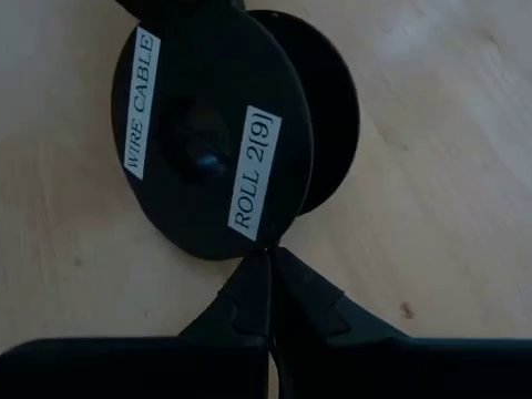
Lengthwise, the white label near (262, 125) comes in at around 3.7 cm.
The range from the camera to the white label near (262, 125) is 10.3 cm.
Looking through the camera, the small black puck-like spool near (252, 73) is about 9.9 cm away.
